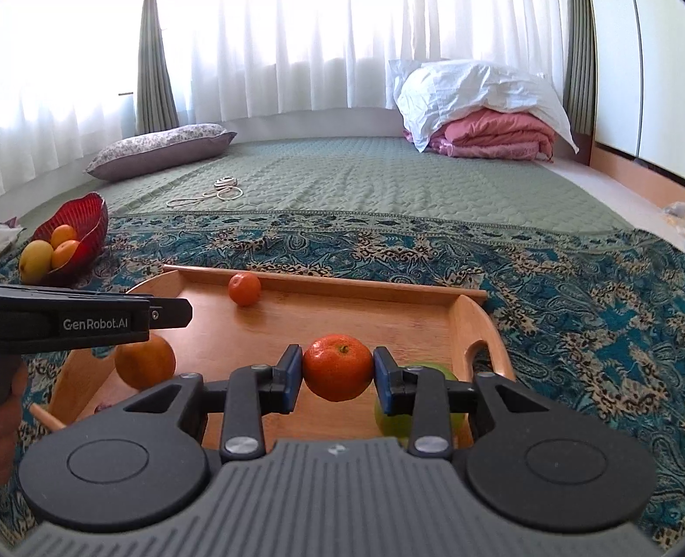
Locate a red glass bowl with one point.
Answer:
(87,222)

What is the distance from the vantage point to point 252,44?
126.4 centimetres

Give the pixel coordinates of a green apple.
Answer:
(394,421)

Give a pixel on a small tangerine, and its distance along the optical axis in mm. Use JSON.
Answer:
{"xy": [338, 368], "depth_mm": 124}

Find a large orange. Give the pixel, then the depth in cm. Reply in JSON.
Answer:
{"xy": [145, 361], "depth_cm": 20.3}

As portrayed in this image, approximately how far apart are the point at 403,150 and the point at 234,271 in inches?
40.71

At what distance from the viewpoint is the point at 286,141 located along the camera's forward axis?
1468mm

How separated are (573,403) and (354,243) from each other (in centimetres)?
34.7

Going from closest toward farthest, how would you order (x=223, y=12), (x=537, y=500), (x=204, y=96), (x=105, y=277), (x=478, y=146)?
(x=537, y=500)
(x=105, y=277)
(x=478, y=146)
(x=223, y=12)
(x=204, y=96)

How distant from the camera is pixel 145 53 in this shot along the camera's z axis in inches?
44.51

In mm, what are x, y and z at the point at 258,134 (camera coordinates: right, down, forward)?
(-433, -744, 1528)

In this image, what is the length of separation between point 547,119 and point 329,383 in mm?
1347

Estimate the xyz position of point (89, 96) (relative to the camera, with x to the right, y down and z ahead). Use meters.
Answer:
(-1.172, -0.838, 0.975)

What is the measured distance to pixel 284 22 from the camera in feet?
3.919

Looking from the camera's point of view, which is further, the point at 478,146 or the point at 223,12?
the point at 223,12

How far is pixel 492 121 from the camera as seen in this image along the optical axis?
0.998 m

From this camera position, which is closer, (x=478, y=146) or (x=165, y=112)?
(x=478, y=146)

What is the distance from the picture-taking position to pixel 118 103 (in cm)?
118.1

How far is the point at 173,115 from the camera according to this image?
141.5 centimetres

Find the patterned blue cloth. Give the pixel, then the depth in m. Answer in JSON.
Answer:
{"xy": [582, 301], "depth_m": 0.304}

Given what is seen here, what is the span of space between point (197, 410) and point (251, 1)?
1.807 m

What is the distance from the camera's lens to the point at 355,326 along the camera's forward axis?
0.982 ft

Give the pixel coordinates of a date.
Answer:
[102, 406]
